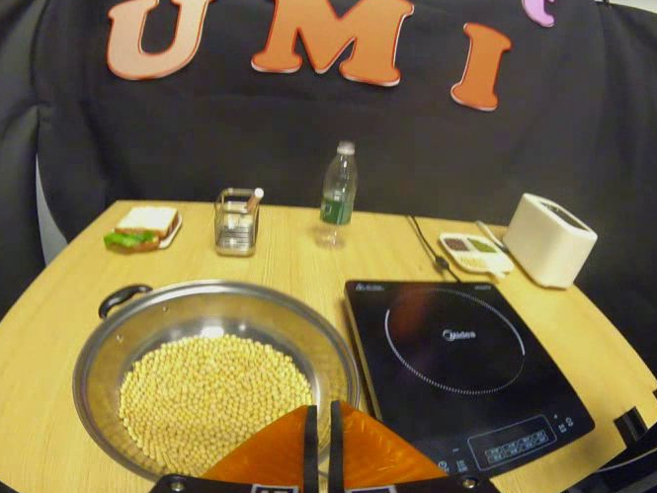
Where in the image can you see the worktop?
[14, 370]

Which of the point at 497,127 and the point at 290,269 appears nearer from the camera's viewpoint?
the point at 290,269

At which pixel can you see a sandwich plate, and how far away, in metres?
(143,228), 0.518 metres

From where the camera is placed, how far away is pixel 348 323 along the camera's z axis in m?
0.430

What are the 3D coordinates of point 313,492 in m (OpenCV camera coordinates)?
(-0.003, 0.080, 0.064)

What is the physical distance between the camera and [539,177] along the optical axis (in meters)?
0.834

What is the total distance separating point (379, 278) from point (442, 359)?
0.786ft

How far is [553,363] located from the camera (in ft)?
1.036

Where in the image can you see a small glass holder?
(237, 219)

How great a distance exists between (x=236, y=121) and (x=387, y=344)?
2.198 ft

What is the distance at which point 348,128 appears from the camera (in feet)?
2.410

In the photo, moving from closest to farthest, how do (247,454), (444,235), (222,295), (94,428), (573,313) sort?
(247,454)
(94,428)
(222,295)
(573,313)
(444,235)

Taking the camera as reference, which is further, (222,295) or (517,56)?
(517,56)

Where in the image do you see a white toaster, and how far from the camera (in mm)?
(549, 239), 541 mm

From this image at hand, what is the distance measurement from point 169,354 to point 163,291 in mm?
81

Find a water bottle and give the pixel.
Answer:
(338, 193)

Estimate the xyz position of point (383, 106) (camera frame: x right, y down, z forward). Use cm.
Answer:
(13.8, -39.2, 69.9)

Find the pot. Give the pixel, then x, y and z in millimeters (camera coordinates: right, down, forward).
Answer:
[216,377], at (-119, 160, 297)

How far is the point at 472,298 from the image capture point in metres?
0.435

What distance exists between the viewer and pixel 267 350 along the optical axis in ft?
1.127

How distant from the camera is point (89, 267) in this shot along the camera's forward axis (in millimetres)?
452

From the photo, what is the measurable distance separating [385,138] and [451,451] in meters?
0.751

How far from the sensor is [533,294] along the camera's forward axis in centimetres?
53.9
